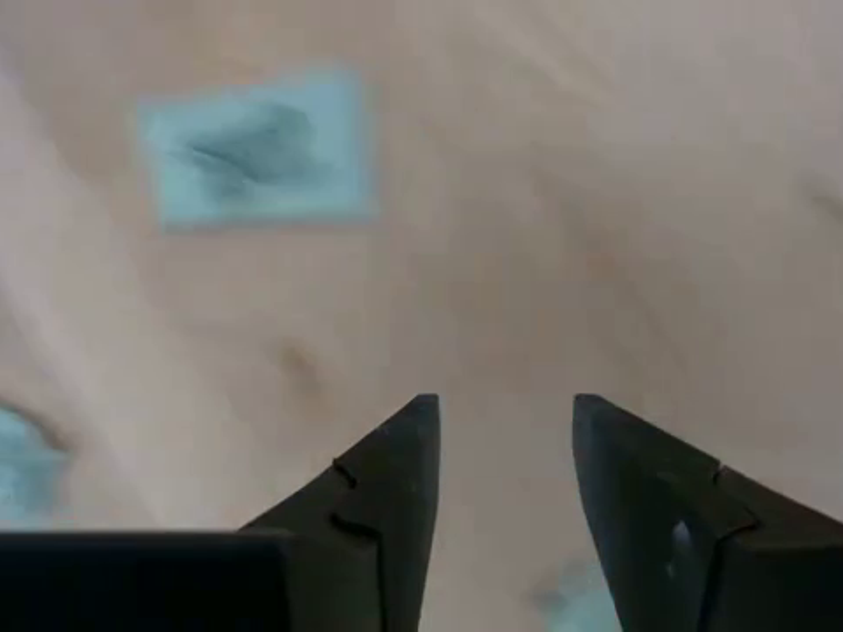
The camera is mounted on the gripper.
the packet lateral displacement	2.4 in to the left
